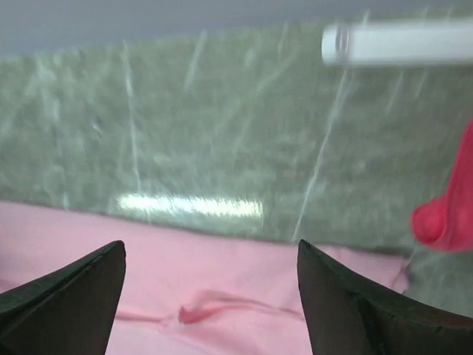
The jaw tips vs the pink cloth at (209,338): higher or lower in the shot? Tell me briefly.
In the shot, the jaw tips appear higher than the pink cloth at (209,338).

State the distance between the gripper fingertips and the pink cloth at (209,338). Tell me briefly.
The distance separating the pink cloth at (209,338) from the fingertips is 21.6 cm.

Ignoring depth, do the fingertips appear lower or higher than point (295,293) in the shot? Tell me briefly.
In the shot, the fingertips appear higher than point (295,293).

